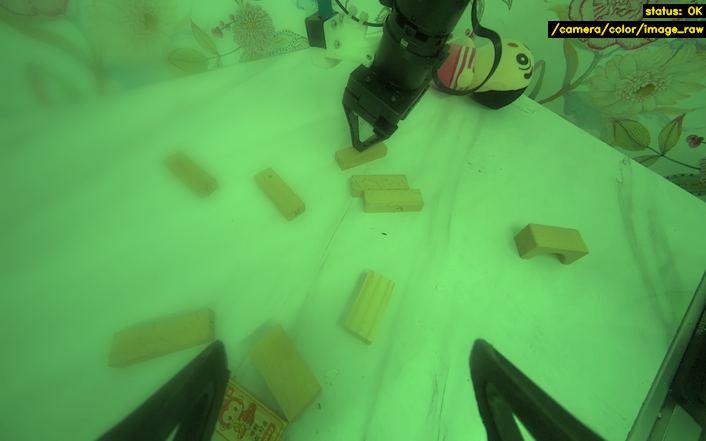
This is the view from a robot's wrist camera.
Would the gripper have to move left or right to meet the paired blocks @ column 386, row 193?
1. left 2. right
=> 2
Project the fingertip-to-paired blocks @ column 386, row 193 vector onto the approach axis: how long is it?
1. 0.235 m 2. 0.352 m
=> 1
